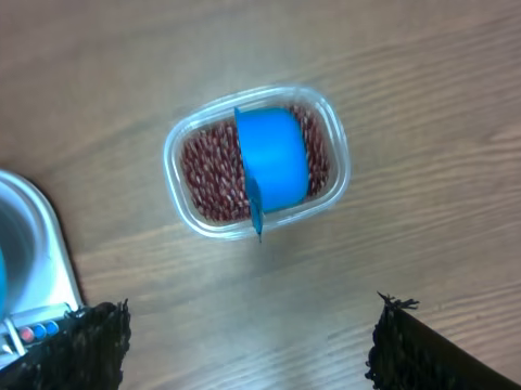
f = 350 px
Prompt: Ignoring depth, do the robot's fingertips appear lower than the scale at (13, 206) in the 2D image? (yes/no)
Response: yes

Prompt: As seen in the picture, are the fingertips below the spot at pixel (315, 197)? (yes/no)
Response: yes

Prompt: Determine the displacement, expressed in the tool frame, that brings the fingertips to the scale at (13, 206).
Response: left by 9.5 inches / down by 3.3 inches / forward by 9.2 inches

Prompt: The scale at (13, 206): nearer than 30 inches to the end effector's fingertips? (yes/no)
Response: yes

